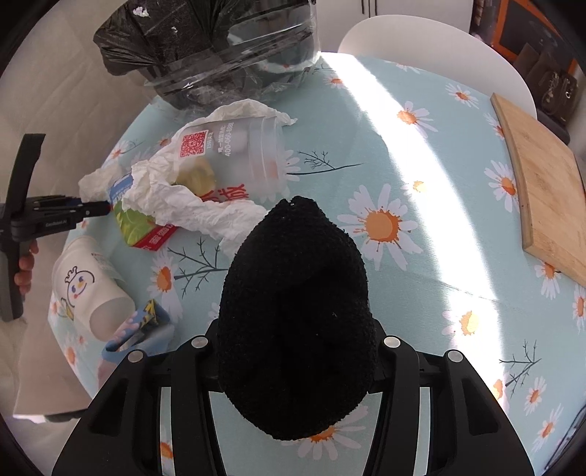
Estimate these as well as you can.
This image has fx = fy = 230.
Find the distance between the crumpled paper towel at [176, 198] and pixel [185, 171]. 20 mm
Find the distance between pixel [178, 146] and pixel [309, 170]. 106 mm
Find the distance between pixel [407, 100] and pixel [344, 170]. 138 mm
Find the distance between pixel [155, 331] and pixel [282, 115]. 210 mm
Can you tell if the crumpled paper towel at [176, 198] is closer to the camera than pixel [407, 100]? yes
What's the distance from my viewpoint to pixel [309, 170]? 182 mm
